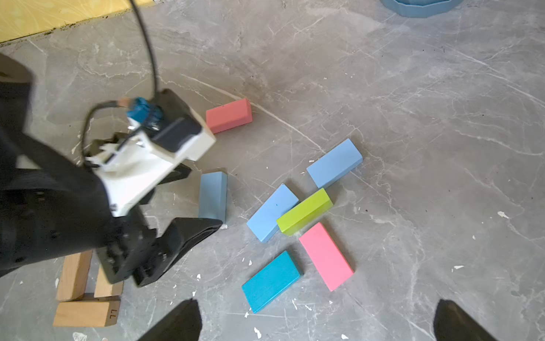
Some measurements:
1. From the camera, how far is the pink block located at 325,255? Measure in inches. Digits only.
9.8
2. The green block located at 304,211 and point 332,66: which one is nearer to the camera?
green block located at 304,211
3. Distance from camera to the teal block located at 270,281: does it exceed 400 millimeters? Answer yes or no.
No.
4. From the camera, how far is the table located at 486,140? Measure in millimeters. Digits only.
244
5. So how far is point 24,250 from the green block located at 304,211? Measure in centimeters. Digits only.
19.6
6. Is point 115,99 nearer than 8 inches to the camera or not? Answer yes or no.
No.
